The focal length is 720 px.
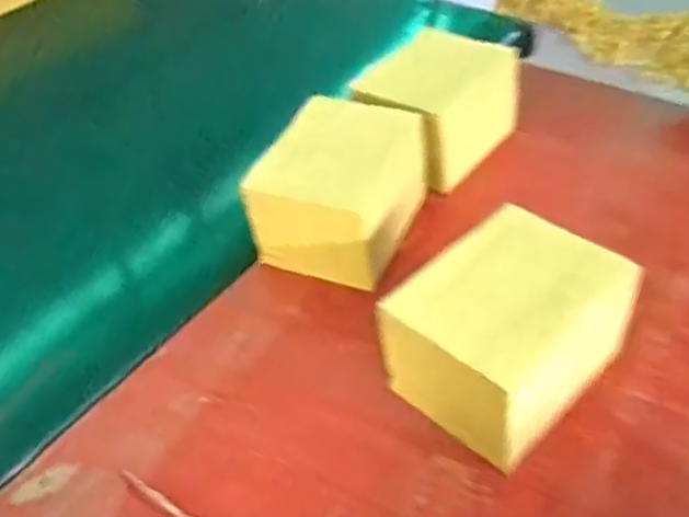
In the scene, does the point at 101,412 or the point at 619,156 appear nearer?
the point at 101,412

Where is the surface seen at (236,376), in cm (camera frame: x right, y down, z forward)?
(-9.3, 10.1, 61.3)

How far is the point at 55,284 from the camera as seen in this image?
1.55 m

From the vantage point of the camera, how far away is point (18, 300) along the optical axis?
150.9 centimetres

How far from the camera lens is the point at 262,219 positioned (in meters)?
0.67

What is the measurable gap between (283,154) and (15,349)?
1076mm

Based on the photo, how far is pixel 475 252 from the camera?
1.794 ft

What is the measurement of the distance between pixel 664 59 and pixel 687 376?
7.820ft

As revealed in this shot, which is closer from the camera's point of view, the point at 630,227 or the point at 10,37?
the point at 630,227

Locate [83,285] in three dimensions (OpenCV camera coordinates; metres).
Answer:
(-0.586, 0.060, 1.614)

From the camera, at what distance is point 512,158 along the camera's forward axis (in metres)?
0.80

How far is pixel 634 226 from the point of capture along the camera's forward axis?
0.73 metres

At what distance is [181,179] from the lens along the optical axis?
171.9 centimetres

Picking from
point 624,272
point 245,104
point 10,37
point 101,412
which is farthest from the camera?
point 245,104

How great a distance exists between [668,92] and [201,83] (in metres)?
1.83

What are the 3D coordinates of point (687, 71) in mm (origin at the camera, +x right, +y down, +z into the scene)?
(1241, -676, 2600)

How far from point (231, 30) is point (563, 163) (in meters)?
1.06

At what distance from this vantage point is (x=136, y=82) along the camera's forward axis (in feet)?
5.08

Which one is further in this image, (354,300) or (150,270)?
(150,270)

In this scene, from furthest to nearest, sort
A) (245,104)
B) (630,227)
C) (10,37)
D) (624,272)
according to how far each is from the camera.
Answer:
(245,104)
(10,37)
(630,227)
(624,272)

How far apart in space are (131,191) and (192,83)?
282mm

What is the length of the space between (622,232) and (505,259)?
0.808 feet

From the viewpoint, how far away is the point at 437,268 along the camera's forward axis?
541 mm
